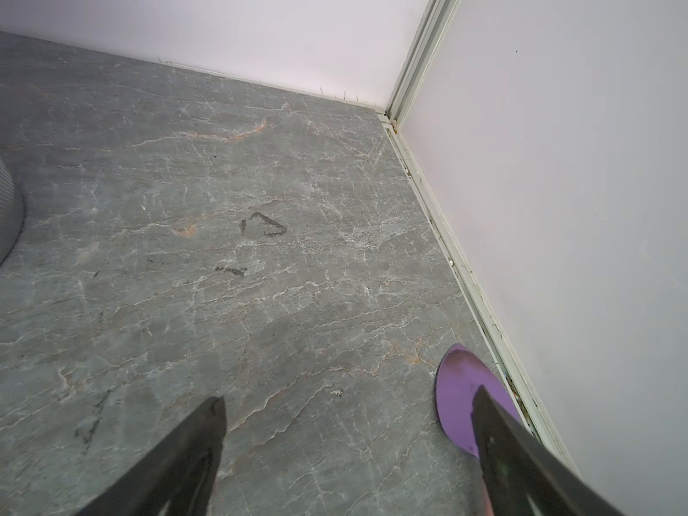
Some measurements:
Operator: I need the actual distance from pixel (307, 66) to pixel (67, 389), not the on-screen one. No need to be exact.
Robot: Around 538 mm, point to point.
Operator: I'm trying to figure out if pixel (262, 299) or pixel (407, 478) is closer to the camera. Which?
Robot: Closer: pixel (407, 478)
Operator: I'd like the distance from the camera to pixel (230, 361). No need to be exact.
Robot: Looks like 238 mm.
